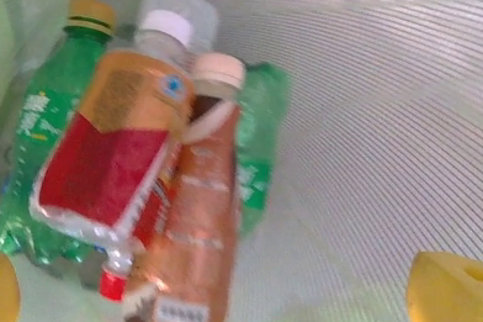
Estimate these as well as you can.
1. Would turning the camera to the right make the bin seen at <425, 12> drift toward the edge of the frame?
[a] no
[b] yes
a
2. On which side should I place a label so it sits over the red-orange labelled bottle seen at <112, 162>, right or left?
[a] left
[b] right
a
